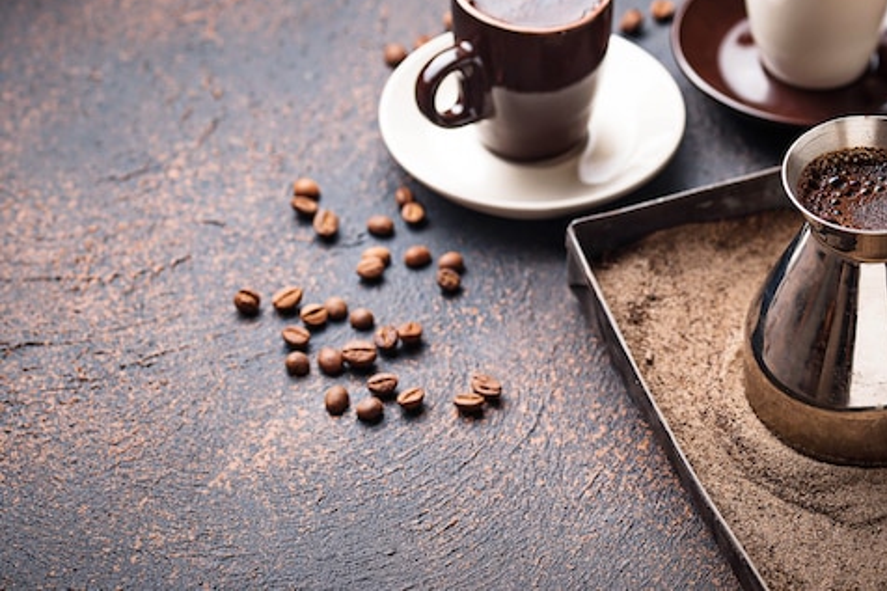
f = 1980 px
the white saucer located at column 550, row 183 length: 12 cm
